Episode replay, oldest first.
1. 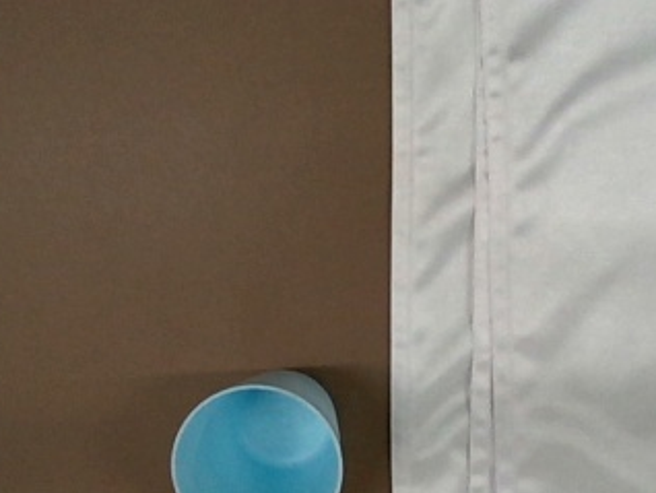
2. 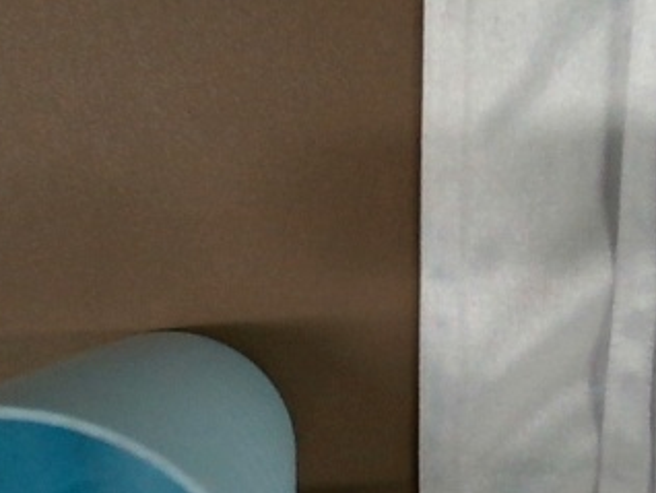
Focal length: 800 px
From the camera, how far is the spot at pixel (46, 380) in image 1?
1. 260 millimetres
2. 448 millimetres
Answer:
2. 448 millimetres
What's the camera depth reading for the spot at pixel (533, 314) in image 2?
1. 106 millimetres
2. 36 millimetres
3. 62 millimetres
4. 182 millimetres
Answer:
4. 182 millimetres
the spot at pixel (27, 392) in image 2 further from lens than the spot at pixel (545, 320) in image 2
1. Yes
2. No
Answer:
2. No
